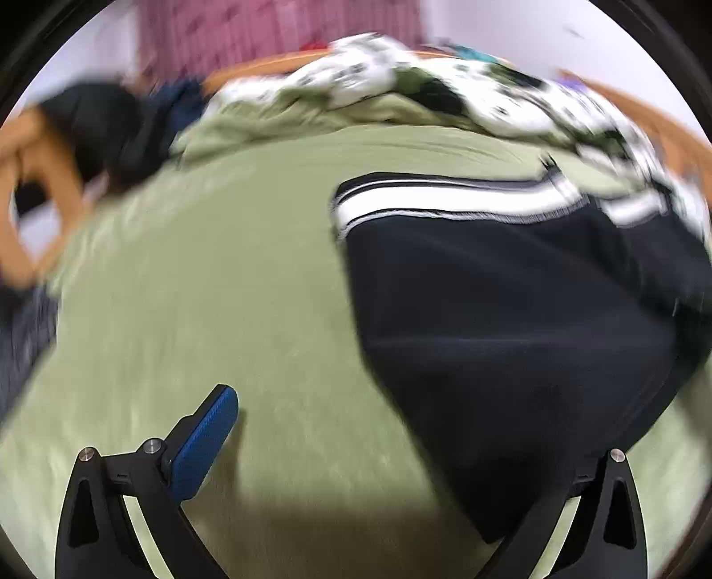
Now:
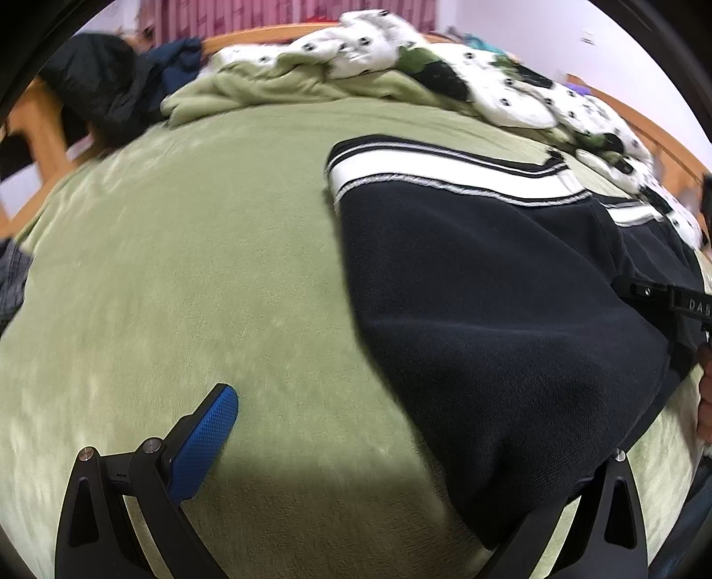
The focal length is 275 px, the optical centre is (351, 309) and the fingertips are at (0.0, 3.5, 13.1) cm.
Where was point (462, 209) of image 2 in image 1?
[460, 233]
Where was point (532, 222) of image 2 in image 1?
[531, 236]
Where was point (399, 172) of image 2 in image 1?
[398, 207]
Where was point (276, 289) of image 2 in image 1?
[291, 324]
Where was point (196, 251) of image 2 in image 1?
[220, 290]
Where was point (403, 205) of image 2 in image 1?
[403, 236]
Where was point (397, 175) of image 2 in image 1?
[396, 210]
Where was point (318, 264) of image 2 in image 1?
[328, 299]
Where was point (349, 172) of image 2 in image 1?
[352, 211]
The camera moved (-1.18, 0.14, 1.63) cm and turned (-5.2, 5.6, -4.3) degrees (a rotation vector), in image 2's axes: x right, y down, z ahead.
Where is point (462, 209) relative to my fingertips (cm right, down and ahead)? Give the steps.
Same point in image 1: (460, 233)
Lens distortion: too large to triangulate
Depth ~ 15.4 cm
Right of the camera ~ 7.0 cm
Down from the camera ~ -6.3 cm
From the fingertips = (right, down, depth) - fingertips = (7.0, -6.3, 15.4) - (0.0, 3.5, 13.1) = (7.0, -9.8, 2.3) cm
Between the fingers? no
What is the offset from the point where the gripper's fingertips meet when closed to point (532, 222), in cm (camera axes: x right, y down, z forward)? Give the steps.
Same point in image 1: (531, 236)
Lens distortion: too large to triangulate
Depth ~ 16.2 cm
Right of the camera ~ 13.4 cm
Down from the camera ~ -6.4 cm
From the fingertips = (right, down, depth) - fingertips = (13.4, -6.4, 16.2) - (0.0, 3.5, 13.1) = (13.4, -9.9, 3.1) cm
Between the fingers? no
